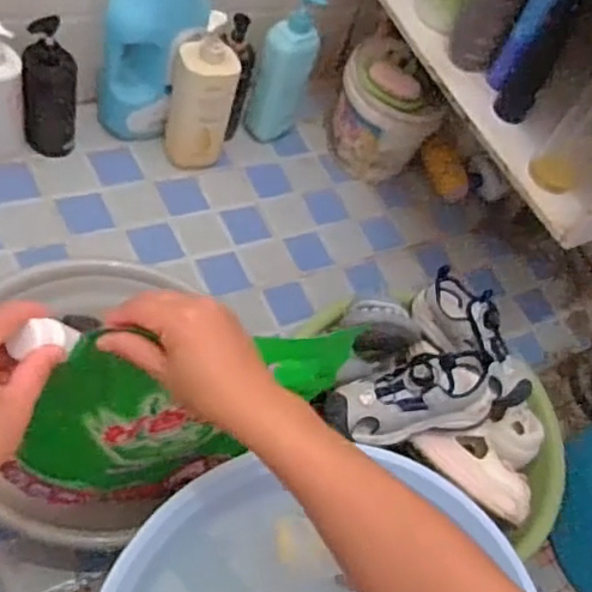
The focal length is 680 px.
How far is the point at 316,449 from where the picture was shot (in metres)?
0.40

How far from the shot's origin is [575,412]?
116.4 centimetres

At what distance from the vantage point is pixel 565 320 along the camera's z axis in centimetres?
126.1

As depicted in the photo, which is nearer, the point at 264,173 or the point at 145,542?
the point at 145,542

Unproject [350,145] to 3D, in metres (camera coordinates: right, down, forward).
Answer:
(0.099, -0.254, 1.207)

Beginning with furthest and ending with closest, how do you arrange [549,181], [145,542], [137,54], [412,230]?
[412,230]
[137,54]
[549,181]
[145,542]

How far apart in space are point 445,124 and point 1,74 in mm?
683

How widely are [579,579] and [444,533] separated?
35.26 inches

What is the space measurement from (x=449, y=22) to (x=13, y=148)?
0.64 metres

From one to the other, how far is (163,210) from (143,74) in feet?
0.63

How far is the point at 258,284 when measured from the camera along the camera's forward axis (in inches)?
43.00

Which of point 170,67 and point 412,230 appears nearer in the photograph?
point 170,67

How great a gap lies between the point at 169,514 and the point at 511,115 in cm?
68.9

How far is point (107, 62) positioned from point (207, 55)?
158mm

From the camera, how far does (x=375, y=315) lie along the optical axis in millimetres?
808

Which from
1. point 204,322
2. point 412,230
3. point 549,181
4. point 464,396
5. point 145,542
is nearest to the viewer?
point 204,322

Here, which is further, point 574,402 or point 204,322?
point 574,402

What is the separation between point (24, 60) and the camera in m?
0.99

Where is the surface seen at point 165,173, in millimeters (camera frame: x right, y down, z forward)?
(-202, -190, 1157)

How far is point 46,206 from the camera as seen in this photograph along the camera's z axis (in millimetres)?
1056

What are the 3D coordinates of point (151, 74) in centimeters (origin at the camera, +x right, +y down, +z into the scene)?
(-20.3, -31.4, 107.1)

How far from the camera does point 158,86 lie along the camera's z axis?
108.8 centimetres

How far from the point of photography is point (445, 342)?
2.813 ft
